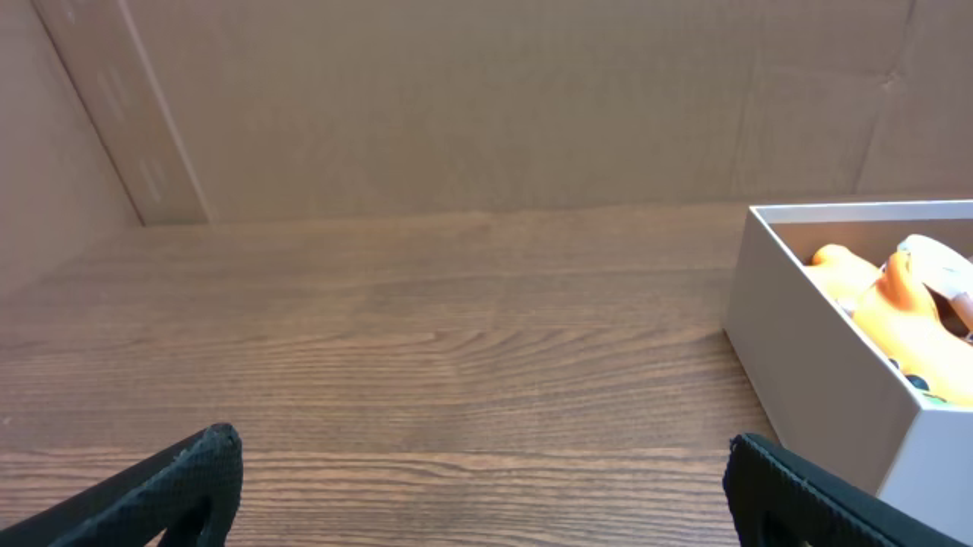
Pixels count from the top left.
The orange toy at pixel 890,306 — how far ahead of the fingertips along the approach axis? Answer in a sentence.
Only counting the approach direction, the orange toy at pixel 890,306 is forward of the fingertip plane by 0.17 meters.
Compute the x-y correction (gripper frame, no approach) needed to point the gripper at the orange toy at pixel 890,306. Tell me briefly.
Move 0.23 meters to the right and 0.07 meters down.
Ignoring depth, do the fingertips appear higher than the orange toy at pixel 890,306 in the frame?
No.
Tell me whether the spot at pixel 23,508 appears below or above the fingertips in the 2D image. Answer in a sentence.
In the 2D image, the spot at pixel 23,508 is below the fingertips.
